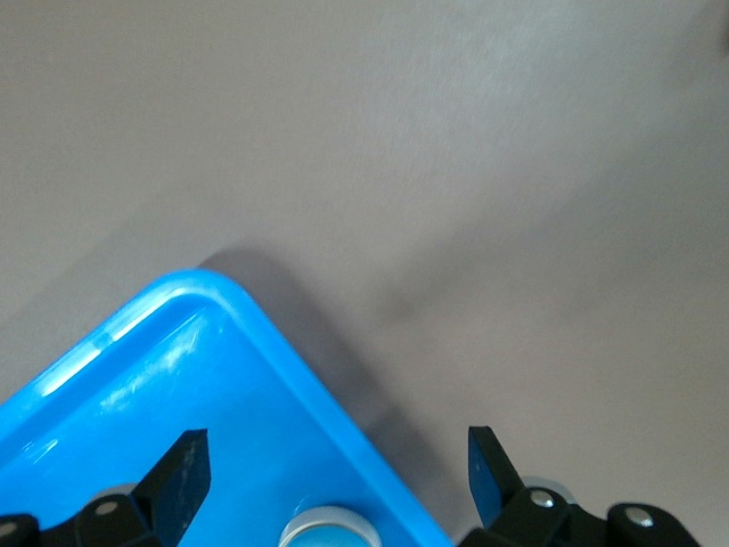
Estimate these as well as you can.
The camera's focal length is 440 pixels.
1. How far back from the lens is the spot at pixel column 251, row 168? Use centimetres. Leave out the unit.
23.9
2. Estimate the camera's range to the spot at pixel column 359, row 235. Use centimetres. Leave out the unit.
24.2
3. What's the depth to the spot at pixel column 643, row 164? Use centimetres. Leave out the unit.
23.4
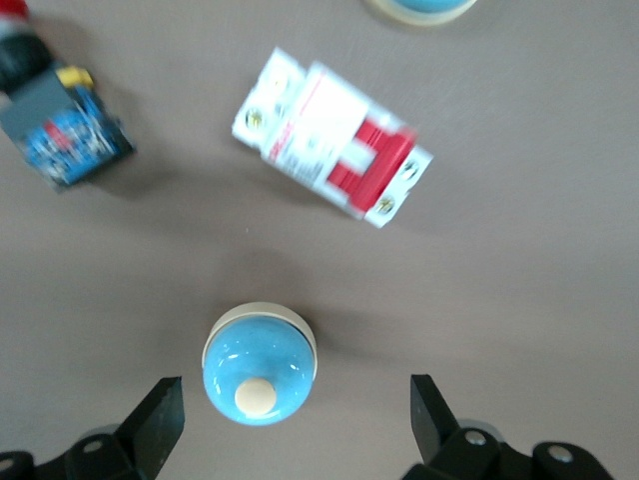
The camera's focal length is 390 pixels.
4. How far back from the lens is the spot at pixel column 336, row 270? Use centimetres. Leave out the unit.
21.4
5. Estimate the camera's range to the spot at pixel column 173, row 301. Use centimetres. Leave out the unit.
21.3
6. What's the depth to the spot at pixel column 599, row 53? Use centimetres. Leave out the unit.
19.2
